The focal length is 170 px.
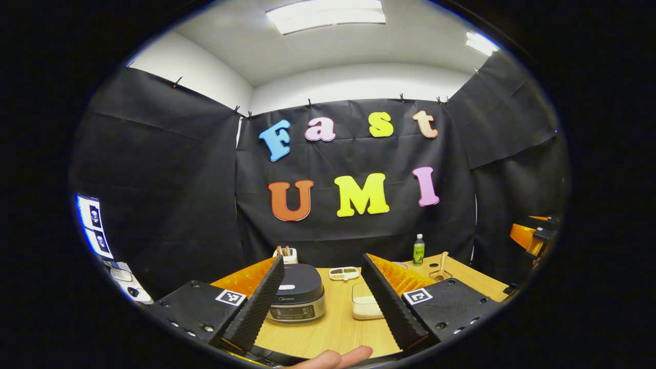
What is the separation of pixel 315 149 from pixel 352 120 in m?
0.370

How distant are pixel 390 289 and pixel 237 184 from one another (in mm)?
1207

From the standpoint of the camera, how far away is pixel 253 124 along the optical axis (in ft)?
3.863

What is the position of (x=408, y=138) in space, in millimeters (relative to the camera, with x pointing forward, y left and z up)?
(1014, -578, 403)

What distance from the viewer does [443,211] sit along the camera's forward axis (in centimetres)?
89.8

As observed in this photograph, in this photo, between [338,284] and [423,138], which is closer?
[338,284]

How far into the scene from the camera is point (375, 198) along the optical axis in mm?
1014

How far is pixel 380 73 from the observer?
150.1cm

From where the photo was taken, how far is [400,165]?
3.312 feet

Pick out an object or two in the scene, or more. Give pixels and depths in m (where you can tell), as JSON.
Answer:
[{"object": "wooden table", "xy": [328, 331]}, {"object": "white holder", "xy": [287, 253], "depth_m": 0.750}, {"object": "divided snack dish", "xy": [344, 273], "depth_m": 0.750}, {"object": "dark rice cooker", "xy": [297, 299], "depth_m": 0.304}]

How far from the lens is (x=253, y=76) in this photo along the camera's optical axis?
5.406 feet

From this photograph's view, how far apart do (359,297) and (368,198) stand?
682mm

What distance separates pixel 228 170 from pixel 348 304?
45.08 inches

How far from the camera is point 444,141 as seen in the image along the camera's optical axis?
93.1cm

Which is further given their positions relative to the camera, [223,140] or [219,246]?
[223,140]

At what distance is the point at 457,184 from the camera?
34.83 inches

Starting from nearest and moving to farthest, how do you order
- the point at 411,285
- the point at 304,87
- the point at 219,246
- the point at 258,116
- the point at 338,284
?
the point at 411,285
the point at 338,284
the point at 219,246
the point at 258,116
the point at 304,87

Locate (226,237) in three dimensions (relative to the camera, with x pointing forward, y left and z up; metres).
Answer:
(0.902, 0.683, -0.380)
